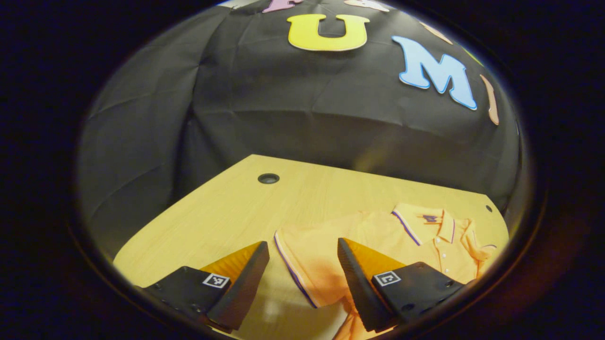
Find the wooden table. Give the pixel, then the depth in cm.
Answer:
(227, 212), 24.8 cm

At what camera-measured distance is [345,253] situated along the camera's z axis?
0.361 ft

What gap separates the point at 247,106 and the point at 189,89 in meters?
0.424

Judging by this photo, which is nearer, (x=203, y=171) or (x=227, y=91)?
(x=227, y=91)

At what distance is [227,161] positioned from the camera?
649mm

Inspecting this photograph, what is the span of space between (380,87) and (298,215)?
49.7 centimetres

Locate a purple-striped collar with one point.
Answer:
(422, 219)

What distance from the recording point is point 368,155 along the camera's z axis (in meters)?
0.479

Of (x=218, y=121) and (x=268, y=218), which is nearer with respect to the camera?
(x=268, y=218)

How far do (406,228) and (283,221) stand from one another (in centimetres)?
23.6

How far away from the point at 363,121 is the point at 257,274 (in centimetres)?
50.8

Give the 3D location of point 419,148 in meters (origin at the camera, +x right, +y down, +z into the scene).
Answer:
(0.415, -0.101, 0.407)

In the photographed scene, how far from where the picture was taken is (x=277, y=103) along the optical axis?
1.591 ft

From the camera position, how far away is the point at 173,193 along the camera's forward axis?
22.93 inches

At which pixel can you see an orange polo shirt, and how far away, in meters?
[378, 236], 0.213 meters

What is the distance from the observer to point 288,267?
0.531 feet

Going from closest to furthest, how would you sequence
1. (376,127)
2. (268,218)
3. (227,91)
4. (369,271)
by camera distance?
1. (369,271)
2. (268,218)
3. (376,127)
4. (227,91)

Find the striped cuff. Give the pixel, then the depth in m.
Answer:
(290, 266), 0.161 m

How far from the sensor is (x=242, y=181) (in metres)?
0.359

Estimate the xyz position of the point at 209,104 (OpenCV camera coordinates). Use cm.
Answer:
(-44.1, -37.3, 54.8)

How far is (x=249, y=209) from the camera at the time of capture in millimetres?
263
